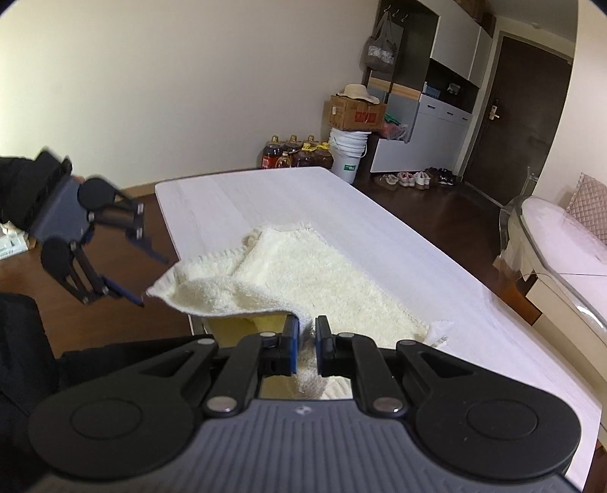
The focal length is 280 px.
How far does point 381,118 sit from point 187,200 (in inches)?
79.89

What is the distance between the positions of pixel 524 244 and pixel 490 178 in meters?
3.08

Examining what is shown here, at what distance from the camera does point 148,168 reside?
155.5 centimetres

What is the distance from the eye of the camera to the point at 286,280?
31.8cm

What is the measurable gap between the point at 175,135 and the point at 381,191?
5.387ft

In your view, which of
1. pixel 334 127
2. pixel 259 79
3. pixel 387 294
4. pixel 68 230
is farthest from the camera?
pixel 334 127

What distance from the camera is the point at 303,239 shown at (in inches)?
15.45

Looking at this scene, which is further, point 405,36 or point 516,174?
point 516,174

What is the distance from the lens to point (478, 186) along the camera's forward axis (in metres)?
2.91

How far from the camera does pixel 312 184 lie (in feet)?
1.83

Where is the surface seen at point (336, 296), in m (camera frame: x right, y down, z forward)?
(0.032, 0.043, 0.304)

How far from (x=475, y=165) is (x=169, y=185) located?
11.410ft

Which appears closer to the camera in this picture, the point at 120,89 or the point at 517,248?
the point at 517,248

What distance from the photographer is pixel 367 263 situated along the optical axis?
0.38 m

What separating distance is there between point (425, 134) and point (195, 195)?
2547mm

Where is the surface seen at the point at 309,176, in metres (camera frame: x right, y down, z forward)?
(0.003, -0.171, 0.589)

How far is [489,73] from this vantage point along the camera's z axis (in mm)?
2217

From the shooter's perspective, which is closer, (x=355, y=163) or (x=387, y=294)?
(x=387, y=294)

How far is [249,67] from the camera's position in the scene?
1.50m

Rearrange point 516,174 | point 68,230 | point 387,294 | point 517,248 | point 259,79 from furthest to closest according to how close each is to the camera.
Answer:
point 516,174 > point 259,79 > point 517,248 > point 387,294 > point 68,230

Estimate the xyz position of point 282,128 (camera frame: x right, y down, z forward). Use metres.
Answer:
(-0.183, -0.949, 1.939)

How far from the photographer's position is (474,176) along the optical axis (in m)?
2.93

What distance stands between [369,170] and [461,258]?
3.460ft
